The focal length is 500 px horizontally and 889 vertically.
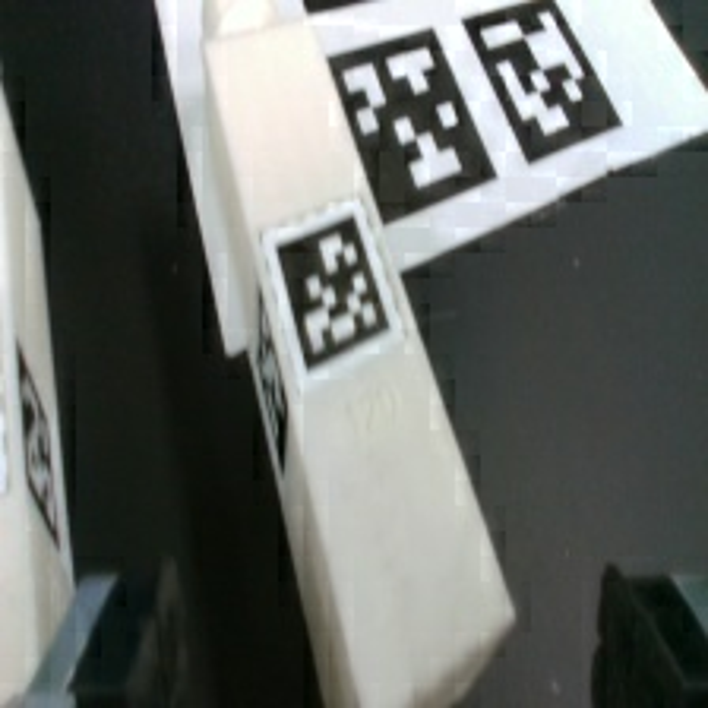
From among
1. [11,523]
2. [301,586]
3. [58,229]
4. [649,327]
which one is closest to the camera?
[11,523]

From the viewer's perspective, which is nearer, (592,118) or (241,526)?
(241,526)

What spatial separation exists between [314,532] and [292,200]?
0.05m

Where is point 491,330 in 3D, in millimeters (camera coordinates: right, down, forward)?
(40, -3, 152)

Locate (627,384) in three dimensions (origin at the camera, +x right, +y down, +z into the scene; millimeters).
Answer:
(82, 6, 153)

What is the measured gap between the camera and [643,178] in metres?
0.19

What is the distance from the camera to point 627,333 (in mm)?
159

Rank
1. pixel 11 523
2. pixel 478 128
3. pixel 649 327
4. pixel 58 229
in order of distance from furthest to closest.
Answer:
1. pixel 478 128
2. pixel 649 327
3. pixel 58 229
4. pixel 11 523

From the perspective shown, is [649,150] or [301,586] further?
[649,150]

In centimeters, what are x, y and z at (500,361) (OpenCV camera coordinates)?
(4.2, 0.2, 14.8)

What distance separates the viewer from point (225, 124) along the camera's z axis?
12.2cm

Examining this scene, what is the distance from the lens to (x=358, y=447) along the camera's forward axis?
0.10m

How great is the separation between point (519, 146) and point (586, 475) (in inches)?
2.94

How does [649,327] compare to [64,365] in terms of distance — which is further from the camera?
[649,327]

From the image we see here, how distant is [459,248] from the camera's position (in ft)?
0.53

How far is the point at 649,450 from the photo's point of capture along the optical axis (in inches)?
5.73

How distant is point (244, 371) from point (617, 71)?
0.560 ft

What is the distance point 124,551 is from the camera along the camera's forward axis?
0.11 metres

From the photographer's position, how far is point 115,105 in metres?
0.16

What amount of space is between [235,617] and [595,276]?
0.419ft

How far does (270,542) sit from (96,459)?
4.3 cm

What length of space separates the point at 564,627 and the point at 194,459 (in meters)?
0.09

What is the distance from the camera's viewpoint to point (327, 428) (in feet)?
0.32
